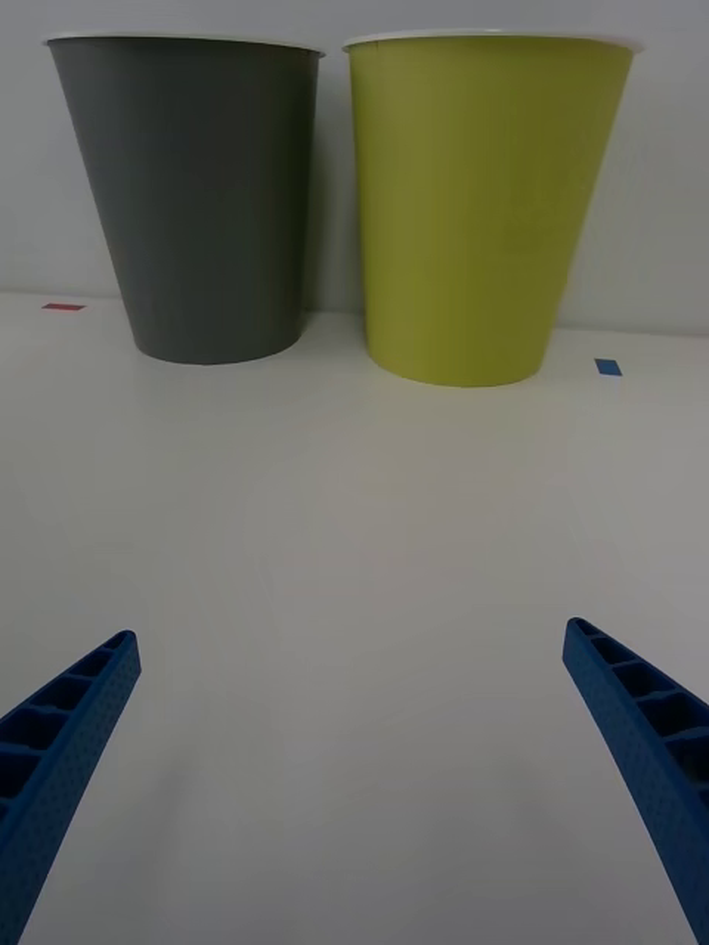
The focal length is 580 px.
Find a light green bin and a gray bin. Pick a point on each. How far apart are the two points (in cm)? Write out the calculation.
Light green bin: pixel (473, 222), depth ≈ 39.7 cm
Gray bin: pixel (200, 207), depth ≈ 42.4 cm
Difference across the image ≈ 19.7 cm
Depth difference = 42.4 − 39.7 = 2.7 cm
Distance = √(difference across the image² + depth difference²) = √(19.7² + 2.7²) = 19.9 cm
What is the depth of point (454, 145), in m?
0.371
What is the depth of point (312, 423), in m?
0.415
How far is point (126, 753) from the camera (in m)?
0.203
